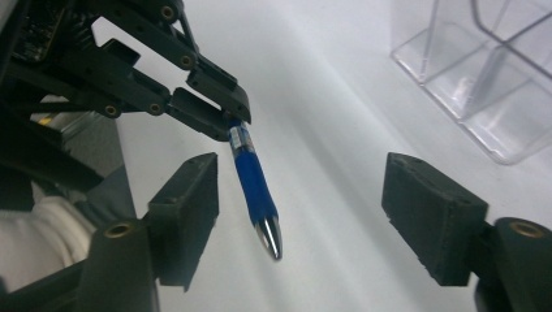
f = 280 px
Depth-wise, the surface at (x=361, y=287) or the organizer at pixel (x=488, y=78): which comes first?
organizer at pixel (x=488, y=78)
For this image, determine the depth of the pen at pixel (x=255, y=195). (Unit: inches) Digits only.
4.8
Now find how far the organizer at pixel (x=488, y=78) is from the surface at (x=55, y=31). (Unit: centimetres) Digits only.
21.3
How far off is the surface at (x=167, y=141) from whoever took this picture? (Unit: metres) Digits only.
0.301
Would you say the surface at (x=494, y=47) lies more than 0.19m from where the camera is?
No
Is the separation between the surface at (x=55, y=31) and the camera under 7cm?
No
